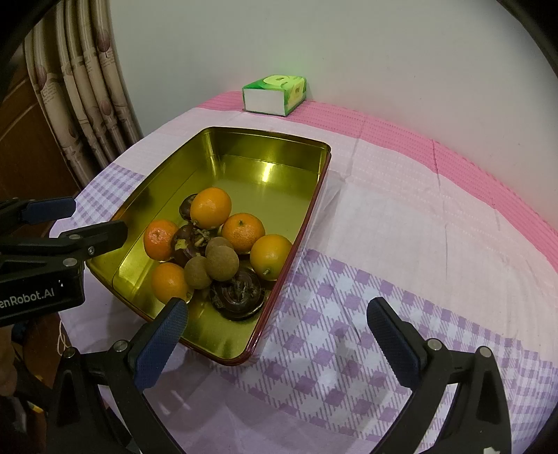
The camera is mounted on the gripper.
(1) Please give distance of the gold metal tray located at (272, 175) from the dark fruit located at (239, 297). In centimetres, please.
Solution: 16.6 centimeters
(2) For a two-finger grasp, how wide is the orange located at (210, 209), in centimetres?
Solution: 3.8 centimeters
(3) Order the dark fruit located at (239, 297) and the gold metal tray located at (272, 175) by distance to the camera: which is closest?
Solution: The dark fruit
